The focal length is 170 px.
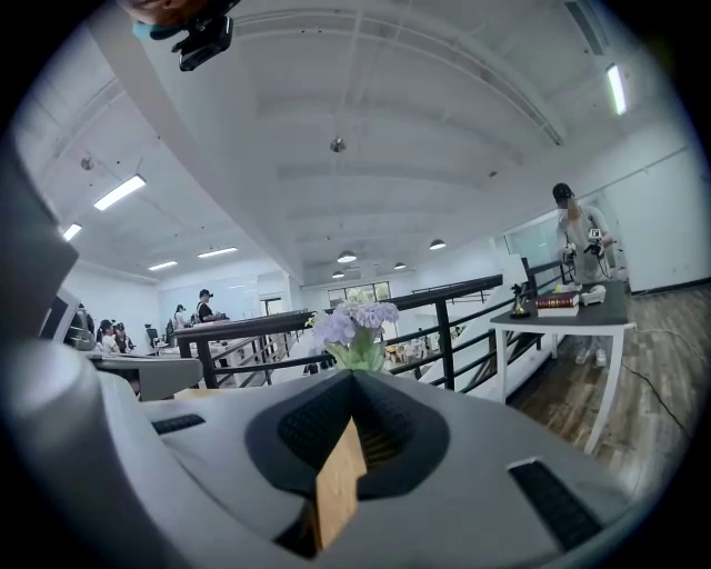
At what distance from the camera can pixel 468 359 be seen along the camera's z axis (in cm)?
249.3

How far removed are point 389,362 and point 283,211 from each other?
6086 mm

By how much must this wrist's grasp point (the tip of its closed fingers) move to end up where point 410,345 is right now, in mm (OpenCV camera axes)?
(2173, 2334, 6004)

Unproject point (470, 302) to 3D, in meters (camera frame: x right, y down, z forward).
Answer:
(3.751, 0.623, 4.785)

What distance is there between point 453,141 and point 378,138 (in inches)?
60.41

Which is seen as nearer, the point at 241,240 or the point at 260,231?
the point at 260,231

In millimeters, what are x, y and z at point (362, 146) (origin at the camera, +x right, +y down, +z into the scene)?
(140, -2383, 2424)

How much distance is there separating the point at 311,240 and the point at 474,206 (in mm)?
5477

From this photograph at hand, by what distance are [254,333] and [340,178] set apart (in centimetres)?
340.9

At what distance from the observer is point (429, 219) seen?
549.2 centimetres

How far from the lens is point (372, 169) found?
306.3 centimetres

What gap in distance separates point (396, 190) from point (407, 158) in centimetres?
101.0

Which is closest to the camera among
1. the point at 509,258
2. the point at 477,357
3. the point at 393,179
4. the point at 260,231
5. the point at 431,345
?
the point at 260,231

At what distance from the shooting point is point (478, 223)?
4404 millimetres

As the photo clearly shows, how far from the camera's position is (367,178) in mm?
3246

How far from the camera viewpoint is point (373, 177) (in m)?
3.221

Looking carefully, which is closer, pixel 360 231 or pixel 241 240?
pixel 241 240

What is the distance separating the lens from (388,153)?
2674 millimetres

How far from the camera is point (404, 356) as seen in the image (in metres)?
5.937

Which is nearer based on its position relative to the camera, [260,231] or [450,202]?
[260,231]

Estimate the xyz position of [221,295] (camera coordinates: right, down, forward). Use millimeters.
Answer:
(-4059, 349, 4329)

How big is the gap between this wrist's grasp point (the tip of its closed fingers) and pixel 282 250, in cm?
377.8

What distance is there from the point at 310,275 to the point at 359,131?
520.7 cm

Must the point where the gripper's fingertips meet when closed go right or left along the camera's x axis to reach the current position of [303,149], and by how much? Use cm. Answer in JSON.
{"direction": "left", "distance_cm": 82.5}

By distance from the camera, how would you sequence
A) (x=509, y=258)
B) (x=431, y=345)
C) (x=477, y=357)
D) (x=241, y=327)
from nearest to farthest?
(x=241, y=327) → (x=477, y=357) → (x=509, y=258) → (x=431, y=345)

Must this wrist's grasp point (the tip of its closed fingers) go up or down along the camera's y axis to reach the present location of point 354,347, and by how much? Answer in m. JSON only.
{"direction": "down", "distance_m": 0.055}

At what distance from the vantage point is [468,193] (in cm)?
423.0
